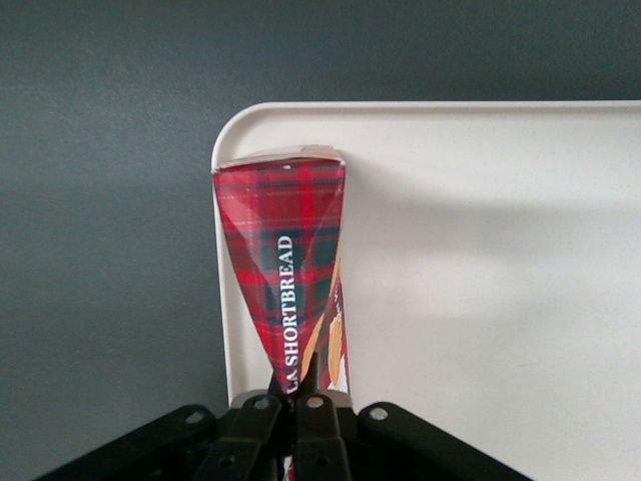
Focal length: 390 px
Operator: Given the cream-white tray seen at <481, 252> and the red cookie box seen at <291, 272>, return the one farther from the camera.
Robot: The cream-white tray, I'd say.
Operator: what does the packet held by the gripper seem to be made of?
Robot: thin cardboard
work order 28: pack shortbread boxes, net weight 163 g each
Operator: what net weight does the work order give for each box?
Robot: the work order gives a net weight of 163 g for each box.
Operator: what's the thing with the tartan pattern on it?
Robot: a box of shortbread
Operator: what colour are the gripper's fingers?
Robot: the gripper's fingers are black.
